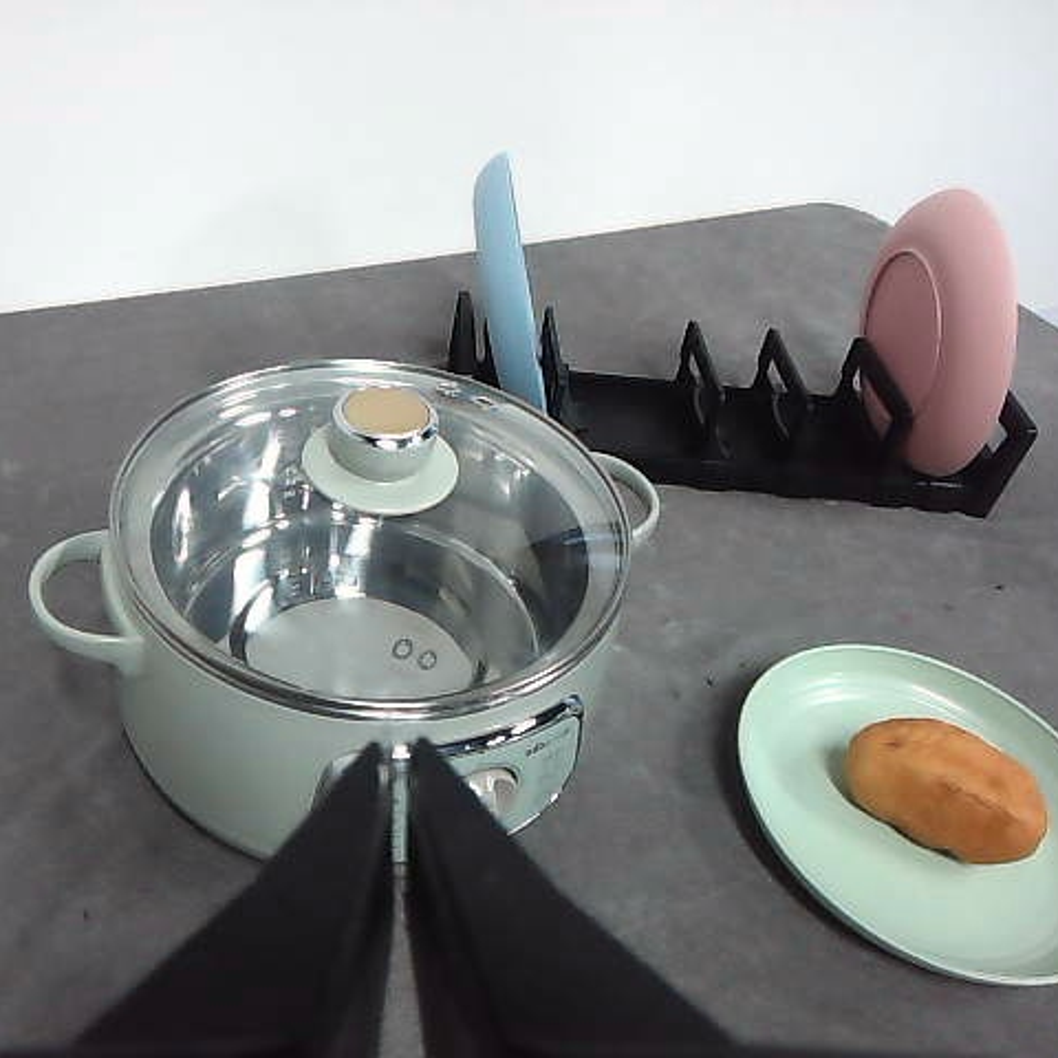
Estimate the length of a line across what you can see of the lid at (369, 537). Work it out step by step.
Physical size ≈ 23.8 cm
Opposite edges: (113, 537), (629, 537)
Size in pixels = 629 − 113 = 516 px
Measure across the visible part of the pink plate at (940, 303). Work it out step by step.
Physical size ≈ 19.5 cm
Opposite edges: (938, 192), (938, 474)
Size in pixels = 474 − 192 = 282 px
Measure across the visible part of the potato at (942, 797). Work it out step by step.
Physical size ≈ 6.1 cm
Opposite edges: (920, 843), (973, 736)
Size in pixels = √((973 − 920)² + (843 − 736)²) = 119 px
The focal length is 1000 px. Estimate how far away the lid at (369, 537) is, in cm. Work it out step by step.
Depth = focal length × physical size / size in pixels = 1000 × 23.8 / 516 = 46.1 cm
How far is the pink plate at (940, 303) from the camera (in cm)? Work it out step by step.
Depth = focal length × physical size / size in pixels = 1000 × 19.5 / 282 = 69.1 cm
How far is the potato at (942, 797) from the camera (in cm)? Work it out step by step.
Depth = focal length × physical size / size in pixels = 1000 × 6.1 / 119 = 51.3 cm
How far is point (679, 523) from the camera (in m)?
0.72
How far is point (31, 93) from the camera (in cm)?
73.2
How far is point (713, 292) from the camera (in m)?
1.00
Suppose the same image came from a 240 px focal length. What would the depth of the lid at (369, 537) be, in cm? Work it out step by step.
Depth = focal length × physical size / size in pixels = 240 × 23.8 / 516 = 11.1 cm
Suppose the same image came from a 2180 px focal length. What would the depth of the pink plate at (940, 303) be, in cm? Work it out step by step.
Depth = focal length × physical size / size in pixels = 2180 × 19.5 / 282 = 150.7 cm
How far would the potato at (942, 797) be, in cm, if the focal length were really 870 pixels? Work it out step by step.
Depth = focal length × physical size / size in pixels = 870 × 6.1 / 119 = 44.6 cm
